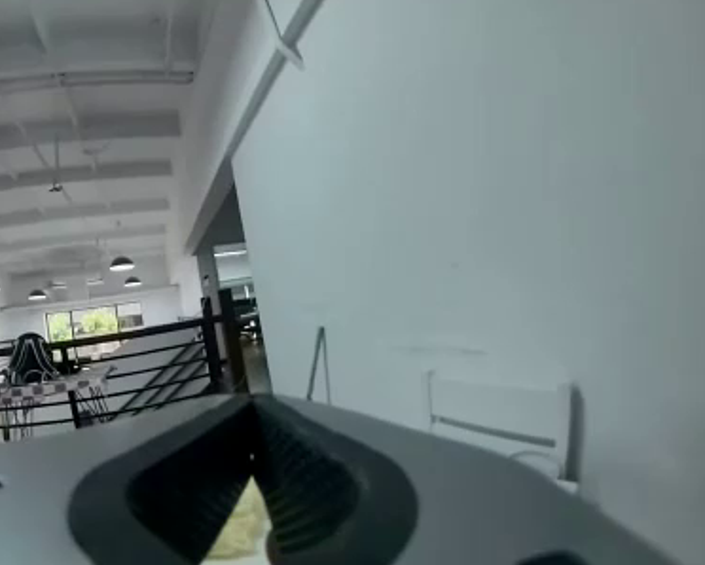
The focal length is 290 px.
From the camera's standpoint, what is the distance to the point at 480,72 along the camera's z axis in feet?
1.710

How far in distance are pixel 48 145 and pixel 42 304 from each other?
11.933 ft

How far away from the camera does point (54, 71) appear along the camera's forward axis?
3.582ft

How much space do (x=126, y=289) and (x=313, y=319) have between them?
17.141ft

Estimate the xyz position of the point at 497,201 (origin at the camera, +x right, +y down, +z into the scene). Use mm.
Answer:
(298, -153, 575)

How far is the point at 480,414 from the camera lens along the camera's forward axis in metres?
0.620

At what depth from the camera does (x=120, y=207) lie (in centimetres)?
403.0

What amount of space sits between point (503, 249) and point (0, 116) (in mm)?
4380

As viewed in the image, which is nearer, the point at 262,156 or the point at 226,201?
the point at 262,156

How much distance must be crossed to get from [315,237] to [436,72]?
0.688 meters

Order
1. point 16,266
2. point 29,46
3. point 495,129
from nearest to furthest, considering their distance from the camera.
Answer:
point 495,129, point 29,46, point 16,266

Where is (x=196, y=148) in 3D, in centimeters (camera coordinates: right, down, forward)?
(-146.0, -131.2, 230.7)

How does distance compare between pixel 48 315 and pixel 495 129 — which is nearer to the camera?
pixel 495 129

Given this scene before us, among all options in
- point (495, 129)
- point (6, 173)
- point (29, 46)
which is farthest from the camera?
point (6, 173)

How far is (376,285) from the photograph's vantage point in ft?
2.910

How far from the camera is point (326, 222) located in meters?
1.020

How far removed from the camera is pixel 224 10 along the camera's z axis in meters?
1.271

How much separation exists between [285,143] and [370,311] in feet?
2.655

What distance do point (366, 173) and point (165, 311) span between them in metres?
4.949

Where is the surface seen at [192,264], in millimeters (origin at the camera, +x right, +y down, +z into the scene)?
(-2673, -269, 4326)

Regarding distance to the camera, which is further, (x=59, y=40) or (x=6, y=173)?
(x=6, y=173)

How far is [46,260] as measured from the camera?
344.5 centimetres

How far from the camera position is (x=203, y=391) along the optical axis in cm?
272.4
